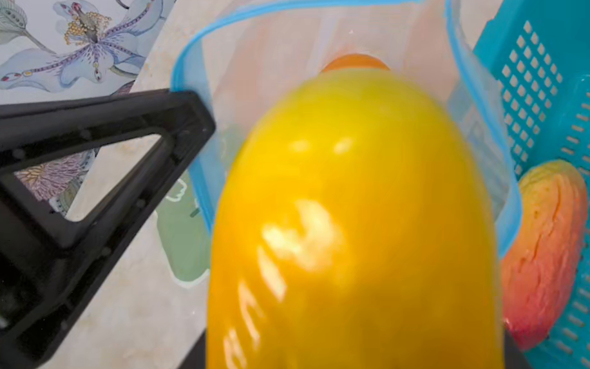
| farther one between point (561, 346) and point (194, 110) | Point (561, 346). |
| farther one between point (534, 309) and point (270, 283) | Point (534, 309). |
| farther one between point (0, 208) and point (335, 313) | Point (0, 208). |
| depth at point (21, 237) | 0.137 metres. |
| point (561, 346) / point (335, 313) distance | 0.286 metres. |
